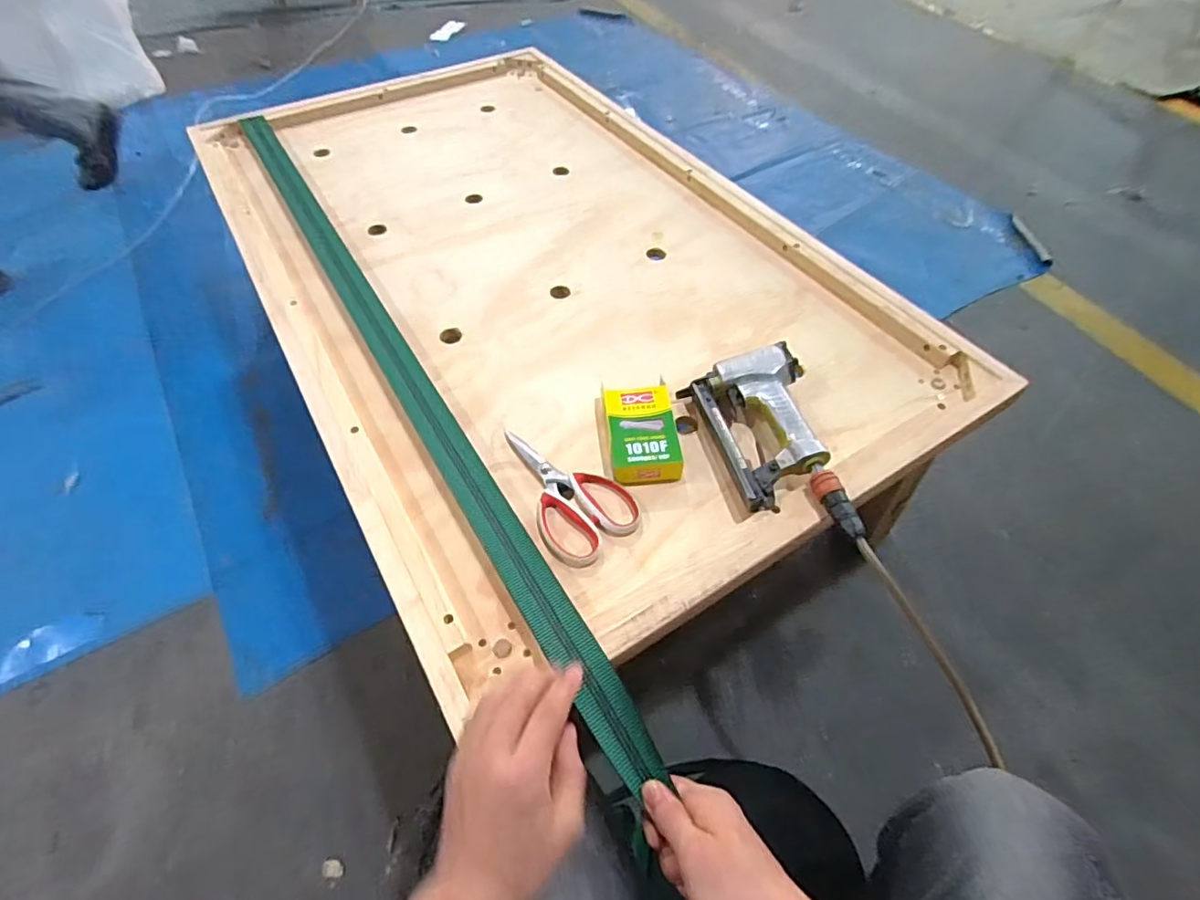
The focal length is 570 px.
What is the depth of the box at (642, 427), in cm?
64.5
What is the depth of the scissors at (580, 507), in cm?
61.8
